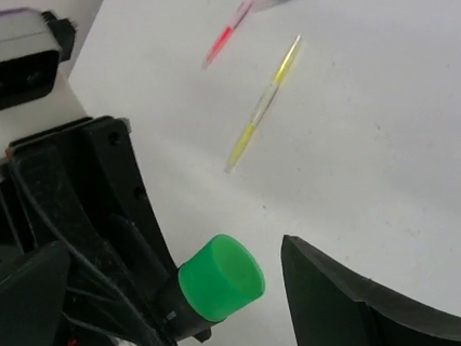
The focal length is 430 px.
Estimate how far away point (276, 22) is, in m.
0.450
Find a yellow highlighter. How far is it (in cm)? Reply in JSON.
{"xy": [272, 89], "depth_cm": 43.6}
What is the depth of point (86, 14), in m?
0.752
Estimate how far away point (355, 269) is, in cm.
34.5
